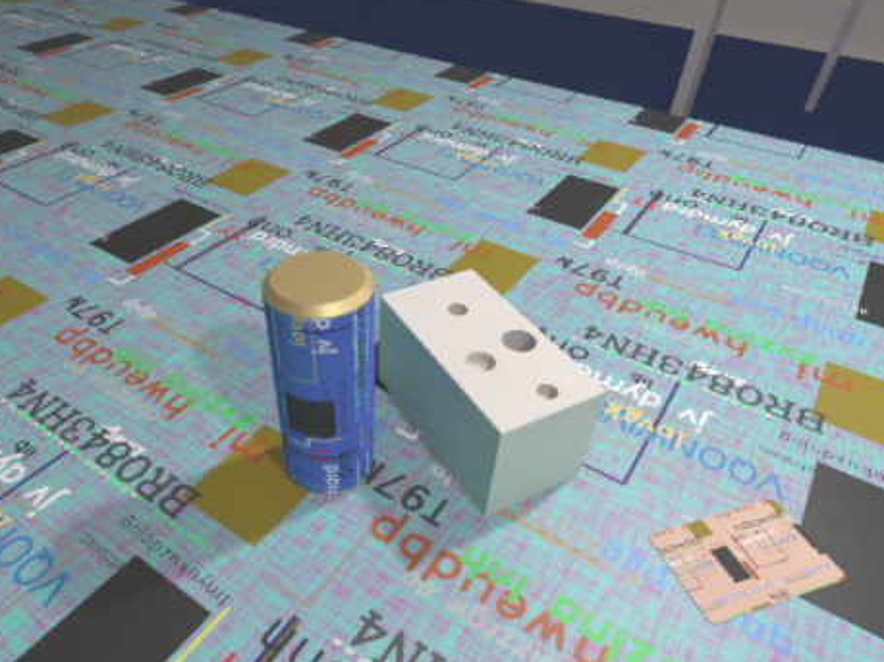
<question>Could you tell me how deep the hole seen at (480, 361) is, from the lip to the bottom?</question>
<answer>0.7 centimeters.</answer>
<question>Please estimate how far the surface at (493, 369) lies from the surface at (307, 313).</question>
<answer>11.7 centimeters.</answer>
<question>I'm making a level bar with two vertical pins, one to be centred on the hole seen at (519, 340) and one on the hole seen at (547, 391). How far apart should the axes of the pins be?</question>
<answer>4.3 centimeters.</answer>
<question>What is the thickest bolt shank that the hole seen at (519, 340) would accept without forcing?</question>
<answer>2.0 centimeters.</answer>
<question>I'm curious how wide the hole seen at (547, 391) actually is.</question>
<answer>1.2 centimeters.</answer>
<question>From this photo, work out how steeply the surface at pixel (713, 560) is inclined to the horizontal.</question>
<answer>0°.</answer>
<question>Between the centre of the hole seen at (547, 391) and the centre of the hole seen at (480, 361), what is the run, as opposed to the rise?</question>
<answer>4.0 centimeters.</answer>
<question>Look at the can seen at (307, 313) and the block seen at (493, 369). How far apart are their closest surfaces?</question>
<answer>3.5 centimeters.</answer>
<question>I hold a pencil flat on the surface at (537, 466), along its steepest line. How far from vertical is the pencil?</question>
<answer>0°.</answer>
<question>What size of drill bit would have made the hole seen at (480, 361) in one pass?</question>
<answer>1.7 centimeters.</answer>
